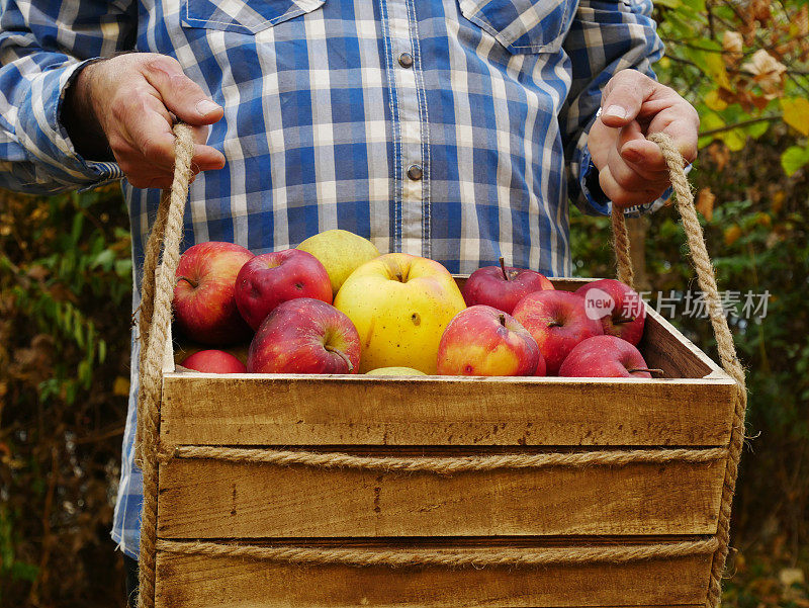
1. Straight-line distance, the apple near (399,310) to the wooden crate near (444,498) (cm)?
Approx. 18.3 centimetres
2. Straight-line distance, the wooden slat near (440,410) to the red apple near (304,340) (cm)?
Approx. 12.4 centimetres
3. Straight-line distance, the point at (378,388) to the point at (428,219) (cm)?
Approx. 39.3 centimetres
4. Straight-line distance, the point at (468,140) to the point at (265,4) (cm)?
Approx. 23.0 centimetres
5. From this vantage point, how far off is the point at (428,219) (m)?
Approx. 1.138 metres
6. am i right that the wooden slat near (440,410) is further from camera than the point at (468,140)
No
